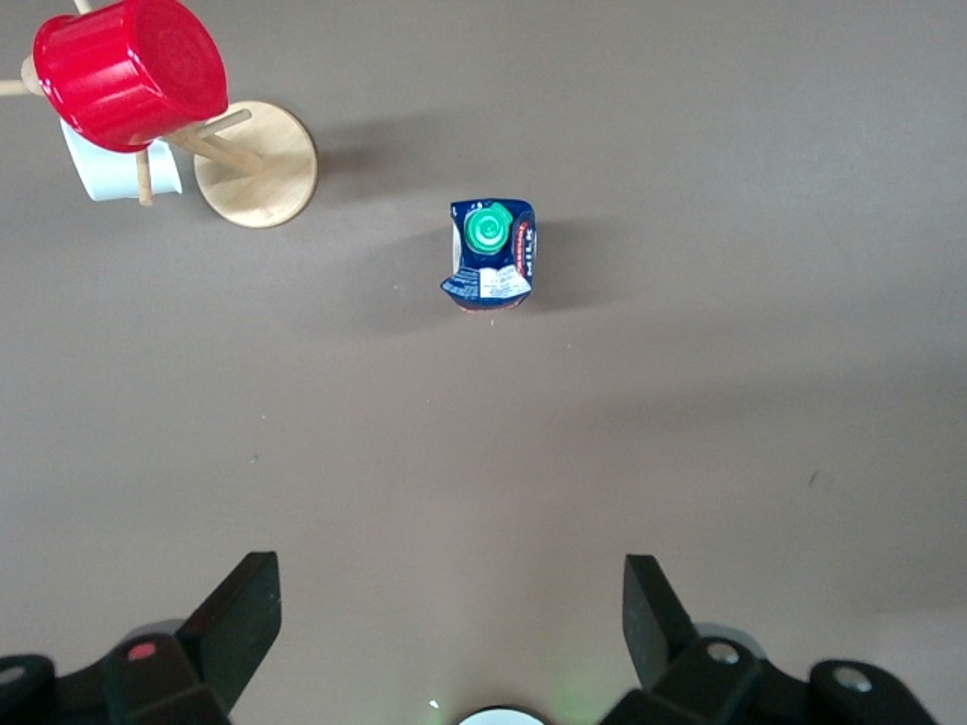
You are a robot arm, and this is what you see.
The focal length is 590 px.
Up or down, going by the wrist camera, to point the end effector at the green cap?
=> up
What's the range from the camera to the green cap? A rough figure will do.
=> 42 cm
